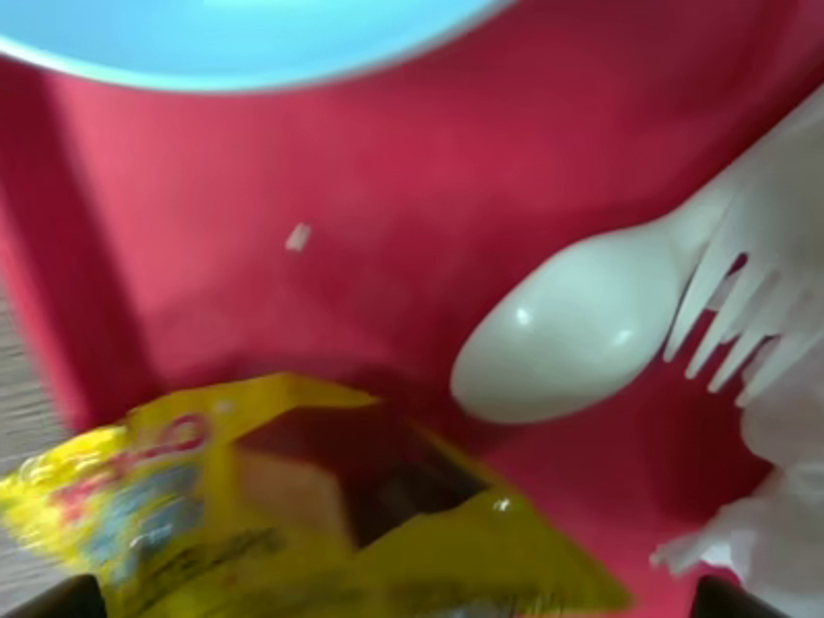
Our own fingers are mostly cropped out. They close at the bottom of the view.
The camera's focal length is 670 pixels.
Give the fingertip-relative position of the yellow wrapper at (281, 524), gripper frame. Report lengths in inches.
Left 0.7 inches, up 0.4 inches, forward 0.2 inches
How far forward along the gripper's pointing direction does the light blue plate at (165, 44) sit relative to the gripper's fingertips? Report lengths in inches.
0.8 inches
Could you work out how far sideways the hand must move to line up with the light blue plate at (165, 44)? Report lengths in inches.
Left 1.1 inches
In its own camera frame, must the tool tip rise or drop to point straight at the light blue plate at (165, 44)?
Up
